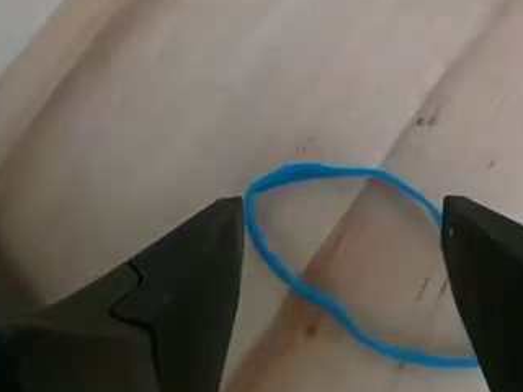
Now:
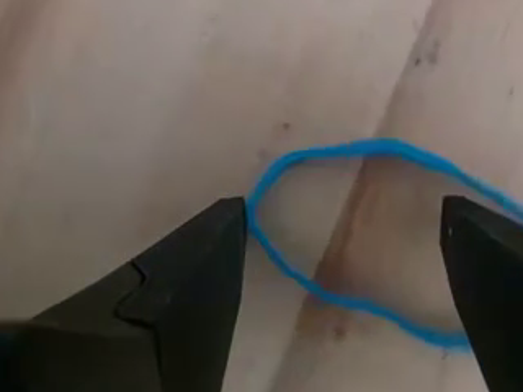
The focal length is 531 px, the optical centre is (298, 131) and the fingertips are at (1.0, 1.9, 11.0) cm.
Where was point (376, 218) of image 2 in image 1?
[363, 235]
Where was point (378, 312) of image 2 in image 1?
[347, 318]
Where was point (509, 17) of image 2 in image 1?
[499, 103]
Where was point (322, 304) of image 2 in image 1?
[303, 302]
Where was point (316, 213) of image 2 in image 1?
[313, 221]
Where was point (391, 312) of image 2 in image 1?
[358, 321]
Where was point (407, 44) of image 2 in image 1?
[413, 106]
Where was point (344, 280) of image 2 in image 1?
[326, 283]
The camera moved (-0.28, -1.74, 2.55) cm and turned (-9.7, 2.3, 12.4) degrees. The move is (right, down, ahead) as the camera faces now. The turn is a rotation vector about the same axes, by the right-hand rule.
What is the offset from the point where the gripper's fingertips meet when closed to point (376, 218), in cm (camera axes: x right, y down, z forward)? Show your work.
Match in image 1: (363, 235)
Lens distortion: small
Without the rotation = (363, 235) rotated by (9.7, -2.3, -12.4) degrees = (351, 131)
Parallax in y = 131 − 218 = -87 px
Pixels from centre = 131 − 131 = 0 px
Depth = (focal length × move down − pixels from centre × move ahead) / parallax = (531 × (-1.74) − 0 × 2.55) / (-87) = (-923.94 − 0) / (-87) = -923.94 / (-87) = 10.6 cm
Right of the camera = (x − centre x) × depth / focal length = (376 − 298) × 10.6 / 531 = 1.6 cm
Down from the camera = (y − centre y) × depth / focal length = (218 − 131) × 10.6 / 531 = 1.7 cm
Offset = (right, down, depth) − fingertips = (1.6, 1.7, 10.6) − (1.0, 1.9, 11.0) = (0.6, -0.2, -0.4) cm
Between the fingers? yes
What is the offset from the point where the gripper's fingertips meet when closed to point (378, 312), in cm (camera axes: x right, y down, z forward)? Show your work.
Match in image 1: (347, 318)
Lens distortion: small
Without the rotation = (347, 318) rotated by (9.7, -2.3, -12.4) degrees = (352, 210)
Parallax in y = 210 − 312 = -102 px
Pixels from centre = 210 − 131 = 79 px
Depth = (focal length × move down − pixels from centre × move ahead) / parallax = (531 × (-1.74) − 79 × 2.55) / (-102) = (-923.94 − 201.45) / (-102) = -1125.39 / (-102) = 11.0 cm
Right of the camera = (x − centre x) × depth / focal length = (378 − 298) × 11.0 / 531 = 1.7 cm
Down from the camera = (y − centre y) × depth / focal length = (312 − 131) × 11.0 / 531 = 3.7 cm
Offset = (right, down, depth) − fingertips = (1.7, 3.7, 11.0) − (1.0, 1.9, 11.0) = (0.7, 1.8, 0.0) cm
Between the fingers? maybe
